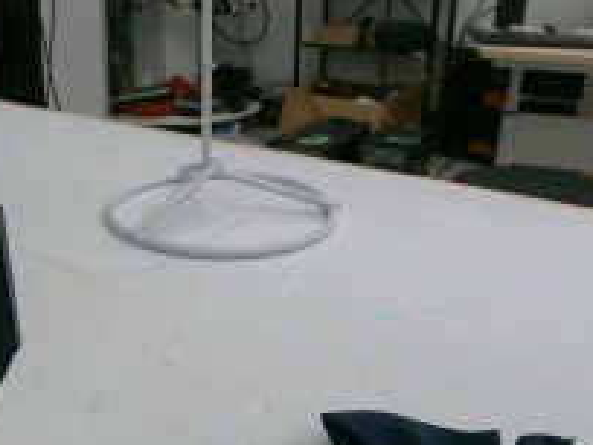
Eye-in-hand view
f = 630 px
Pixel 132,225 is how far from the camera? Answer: around 35.2 cm
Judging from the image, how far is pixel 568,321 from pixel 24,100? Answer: around 146.9 cm
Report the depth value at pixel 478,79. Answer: around 272.6 cm
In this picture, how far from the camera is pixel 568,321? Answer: around 27.8 cm
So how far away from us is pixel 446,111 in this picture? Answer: around 283.8 cm
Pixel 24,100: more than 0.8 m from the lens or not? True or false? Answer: true
